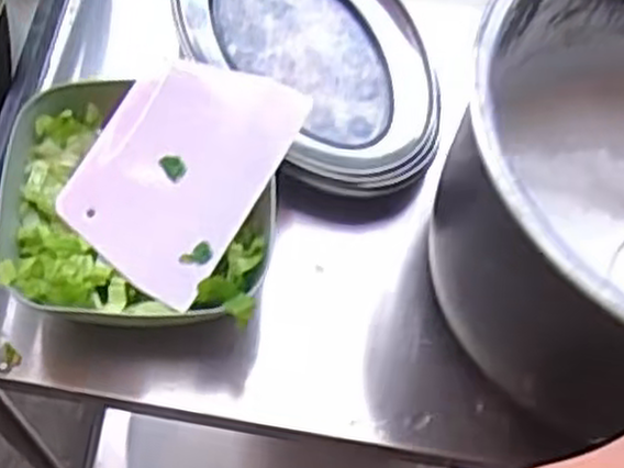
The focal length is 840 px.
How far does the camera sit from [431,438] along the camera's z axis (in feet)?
1.455

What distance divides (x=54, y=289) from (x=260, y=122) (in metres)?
0.144

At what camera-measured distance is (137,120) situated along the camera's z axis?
0.455 meters

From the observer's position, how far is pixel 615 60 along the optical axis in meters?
0.494

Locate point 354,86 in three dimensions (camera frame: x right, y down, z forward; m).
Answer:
(0.025, -0.090, 0.524)

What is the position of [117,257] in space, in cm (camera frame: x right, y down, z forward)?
(-10.0, 1.2, 42.5)

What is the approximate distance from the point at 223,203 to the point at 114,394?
11.8 cm

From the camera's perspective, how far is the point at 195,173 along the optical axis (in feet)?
1.459

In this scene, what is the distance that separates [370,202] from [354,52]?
105 mm

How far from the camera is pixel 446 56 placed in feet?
2.206

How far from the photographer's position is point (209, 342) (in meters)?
0.459

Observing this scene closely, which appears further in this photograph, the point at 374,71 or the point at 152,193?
the point at 374,71

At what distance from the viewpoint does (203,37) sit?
0.517 meters

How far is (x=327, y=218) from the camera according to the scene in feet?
1.630

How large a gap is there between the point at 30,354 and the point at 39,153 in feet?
0.366

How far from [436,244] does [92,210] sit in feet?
0.615

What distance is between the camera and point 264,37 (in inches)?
20.84

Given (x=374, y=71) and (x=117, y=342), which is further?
(x=374, y=71)

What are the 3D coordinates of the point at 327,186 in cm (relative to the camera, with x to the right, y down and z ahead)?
(0.8, -2.7, 48.5)
